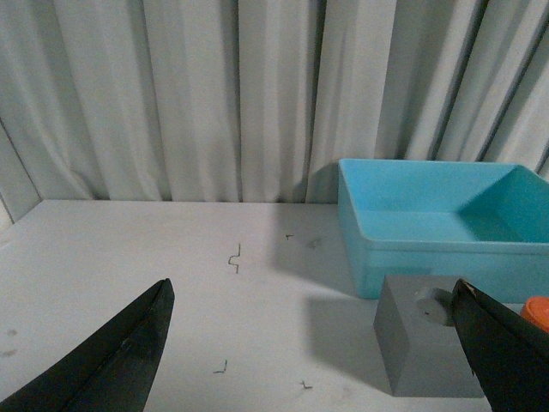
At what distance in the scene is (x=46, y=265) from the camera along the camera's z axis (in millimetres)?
503

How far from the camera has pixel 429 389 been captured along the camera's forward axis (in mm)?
328

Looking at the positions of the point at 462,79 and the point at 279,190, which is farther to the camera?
the point at 279,190

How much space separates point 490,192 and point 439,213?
0.301 feet

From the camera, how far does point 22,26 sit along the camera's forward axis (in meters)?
0.48

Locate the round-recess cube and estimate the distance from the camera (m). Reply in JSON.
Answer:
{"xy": [420, 348], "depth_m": 0.295}

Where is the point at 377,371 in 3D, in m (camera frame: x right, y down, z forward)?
(0.110, 0.170, 0.362)

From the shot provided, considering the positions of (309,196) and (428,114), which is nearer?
(428,114)

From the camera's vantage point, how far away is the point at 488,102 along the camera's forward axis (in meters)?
0.55

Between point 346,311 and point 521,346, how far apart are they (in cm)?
37.3

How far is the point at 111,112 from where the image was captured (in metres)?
0.54

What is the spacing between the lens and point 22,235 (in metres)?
0.56

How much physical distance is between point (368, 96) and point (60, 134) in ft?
1.69

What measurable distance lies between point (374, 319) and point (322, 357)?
3.15 inches

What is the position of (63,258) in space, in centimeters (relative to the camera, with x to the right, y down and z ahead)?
(-32.1, 7.2, 51.5)

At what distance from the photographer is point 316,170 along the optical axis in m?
0.61

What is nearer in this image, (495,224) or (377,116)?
(377,116)

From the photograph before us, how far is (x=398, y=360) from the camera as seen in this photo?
323 mm

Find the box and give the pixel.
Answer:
(429, 249)
